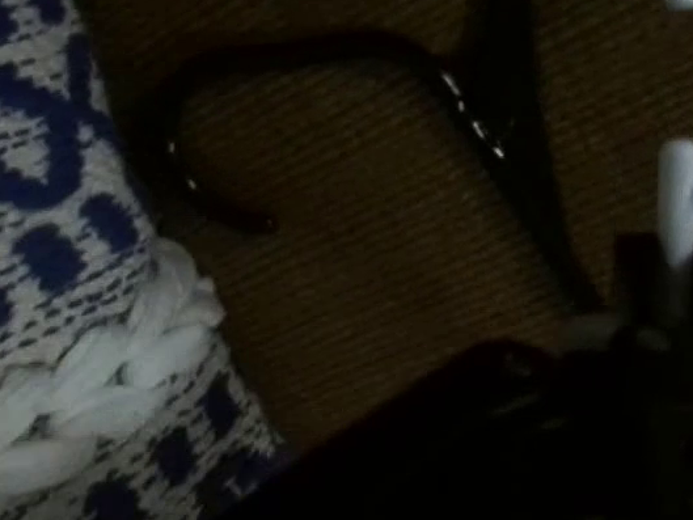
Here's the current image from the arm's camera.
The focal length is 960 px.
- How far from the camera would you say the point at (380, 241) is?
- 27.4 cm
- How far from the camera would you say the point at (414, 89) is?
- 25.2 cm
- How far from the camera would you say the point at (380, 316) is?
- 28.4 cm
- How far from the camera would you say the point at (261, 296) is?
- 29.7 cm
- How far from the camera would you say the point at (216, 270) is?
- 30.0 cm
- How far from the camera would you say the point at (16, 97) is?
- 25.5 cm
